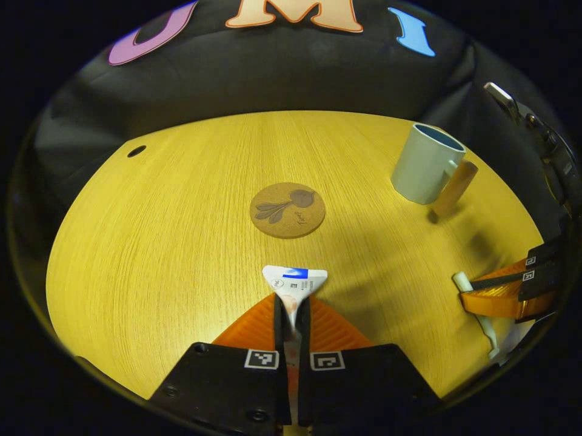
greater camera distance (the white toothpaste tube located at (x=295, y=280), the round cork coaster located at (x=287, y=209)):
round cork coaster
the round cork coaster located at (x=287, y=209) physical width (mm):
92
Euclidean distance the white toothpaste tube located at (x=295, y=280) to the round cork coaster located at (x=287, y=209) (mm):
109
